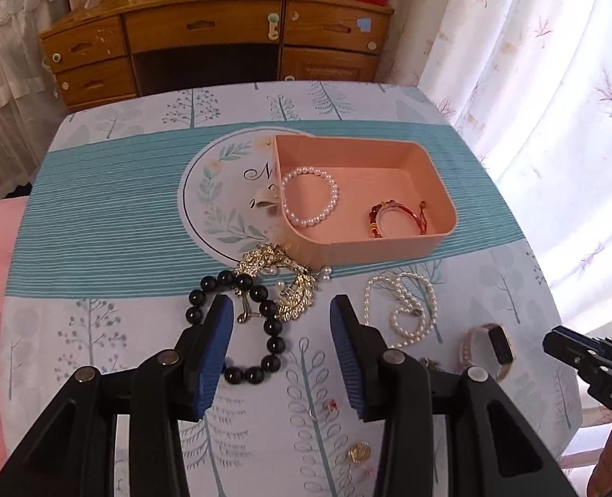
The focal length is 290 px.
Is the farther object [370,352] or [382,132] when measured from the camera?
[382,132]

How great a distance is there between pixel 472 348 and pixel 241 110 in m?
0.410

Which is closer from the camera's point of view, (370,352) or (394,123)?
(370,352)

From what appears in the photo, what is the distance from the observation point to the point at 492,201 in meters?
0.352

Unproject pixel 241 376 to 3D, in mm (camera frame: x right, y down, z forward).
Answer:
(-47, 100, 205)

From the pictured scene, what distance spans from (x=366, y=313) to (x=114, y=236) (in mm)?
257

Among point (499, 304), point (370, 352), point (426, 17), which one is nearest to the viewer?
point (370, 352)

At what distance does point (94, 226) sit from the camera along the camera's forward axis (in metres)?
0.251

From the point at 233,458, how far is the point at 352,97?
0.495 m

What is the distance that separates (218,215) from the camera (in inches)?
11.06

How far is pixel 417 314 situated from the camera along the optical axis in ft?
0.844

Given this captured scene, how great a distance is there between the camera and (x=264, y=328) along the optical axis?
0.736ft

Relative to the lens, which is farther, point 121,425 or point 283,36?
point 283,36

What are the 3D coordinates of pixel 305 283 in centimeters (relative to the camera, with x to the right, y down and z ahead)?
(0.0, 3.1, 25.2)

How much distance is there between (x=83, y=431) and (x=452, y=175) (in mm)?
434

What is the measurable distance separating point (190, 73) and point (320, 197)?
2.605 ft

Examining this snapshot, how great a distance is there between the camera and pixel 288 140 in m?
0.286

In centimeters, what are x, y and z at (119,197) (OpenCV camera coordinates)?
(-20.8, -5.3, 27.3)

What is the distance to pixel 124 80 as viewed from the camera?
2.347ft

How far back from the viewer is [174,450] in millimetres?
46

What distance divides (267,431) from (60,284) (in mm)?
240

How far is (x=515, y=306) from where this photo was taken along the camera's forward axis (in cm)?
27.3

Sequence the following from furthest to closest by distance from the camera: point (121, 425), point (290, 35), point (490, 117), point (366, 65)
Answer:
point (366, 65) → point (290, 35) → point (490, 117) → point (121, 425)
